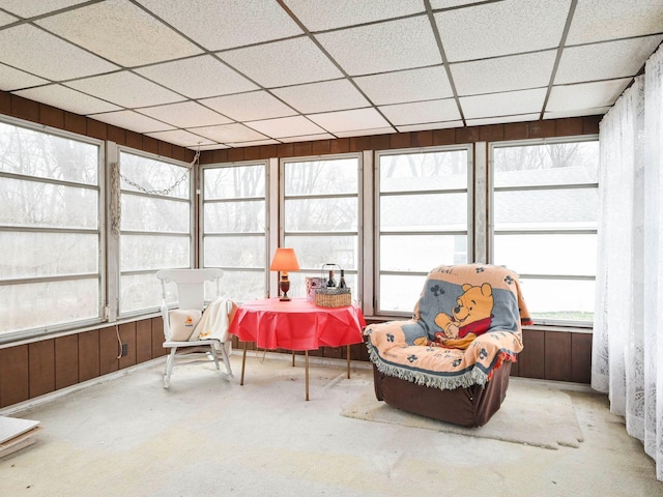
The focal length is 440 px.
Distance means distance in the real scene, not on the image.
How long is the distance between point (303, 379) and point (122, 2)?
11.0 ft

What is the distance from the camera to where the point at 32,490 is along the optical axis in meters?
2.32

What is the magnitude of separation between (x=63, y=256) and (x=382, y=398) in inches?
119

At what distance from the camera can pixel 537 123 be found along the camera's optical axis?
4242 mm

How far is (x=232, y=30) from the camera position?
243 cm

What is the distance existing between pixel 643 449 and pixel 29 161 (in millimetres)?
4942

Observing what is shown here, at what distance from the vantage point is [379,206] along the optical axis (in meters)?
4.78

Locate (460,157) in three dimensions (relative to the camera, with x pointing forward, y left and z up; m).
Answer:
(4.50, -1.32, 0.93)

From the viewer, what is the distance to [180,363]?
411 cm

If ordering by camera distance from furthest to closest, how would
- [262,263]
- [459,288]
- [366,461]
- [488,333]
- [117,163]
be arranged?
1. [262,263]
2. [117,163]
3. [459,288]
4. [488,333]
5. [366,461]

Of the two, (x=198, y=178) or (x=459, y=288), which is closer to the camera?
(x=459, y=288)

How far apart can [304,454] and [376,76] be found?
8.43ft

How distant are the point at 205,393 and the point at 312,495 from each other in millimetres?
1858

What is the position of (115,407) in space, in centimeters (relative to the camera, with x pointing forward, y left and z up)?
(352, 173, -128)

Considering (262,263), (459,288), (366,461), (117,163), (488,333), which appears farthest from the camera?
(262,263)

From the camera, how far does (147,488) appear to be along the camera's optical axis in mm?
2340

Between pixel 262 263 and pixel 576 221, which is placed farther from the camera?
pixel 262 263

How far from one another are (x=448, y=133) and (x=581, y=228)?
62.0 inches

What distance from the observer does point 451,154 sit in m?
4.54

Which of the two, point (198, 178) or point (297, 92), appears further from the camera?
point (198, 178)

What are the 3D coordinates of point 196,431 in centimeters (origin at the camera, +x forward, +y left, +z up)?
(307, 94, -128)

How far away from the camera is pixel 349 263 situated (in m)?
4.91

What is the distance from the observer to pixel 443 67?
9.69ft
